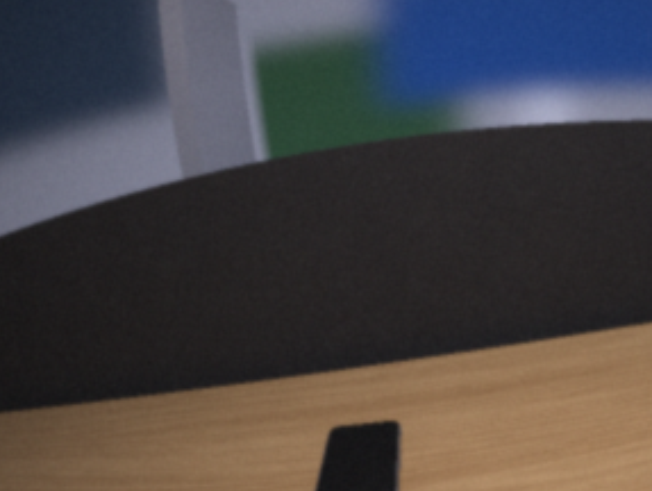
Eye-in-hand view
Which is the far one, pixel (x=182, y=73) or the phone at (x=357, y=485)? pixel (x=182, y=73)
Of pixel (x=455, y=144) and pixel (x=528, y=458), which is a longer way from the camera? pixel (x=455, y=144)
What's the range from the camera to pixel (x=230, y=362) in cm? 66.2
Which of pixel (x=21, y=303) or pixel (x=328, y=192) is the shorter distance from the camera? pixel (x=328, y=192)
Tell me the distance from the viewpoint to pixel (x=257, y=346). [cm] 65.0
